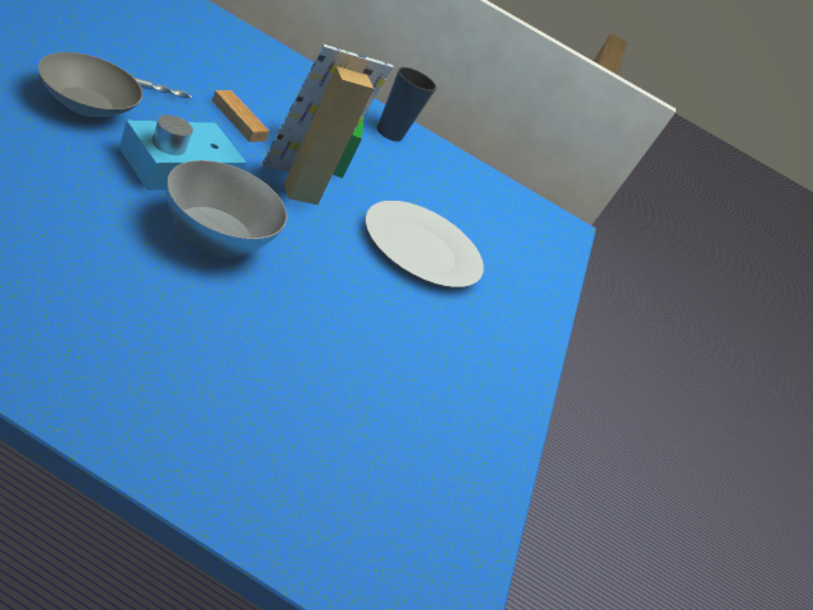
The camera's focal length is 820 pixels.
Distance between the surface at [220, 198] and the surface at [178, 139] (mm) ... 85
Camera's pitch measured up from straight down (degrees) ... 57
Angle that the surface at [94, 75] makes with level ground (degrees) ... 43
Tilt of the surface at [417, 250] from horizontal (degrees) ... 0
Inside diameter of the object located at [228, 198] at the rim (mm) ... 137
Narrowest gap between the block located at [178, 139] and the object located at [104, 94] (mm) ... 25
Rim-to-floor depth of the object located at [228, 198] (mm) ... 49
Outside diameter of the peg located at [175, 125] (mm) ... 42
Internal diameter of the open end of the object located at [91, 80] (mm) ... 125
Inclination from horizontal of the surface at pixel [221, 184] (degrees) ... 63
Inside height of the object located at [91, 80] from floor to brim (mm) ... 31
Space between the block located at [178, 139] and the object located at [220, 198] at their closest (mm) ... 17
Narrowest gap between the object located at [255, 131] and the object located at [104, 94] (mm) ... 143
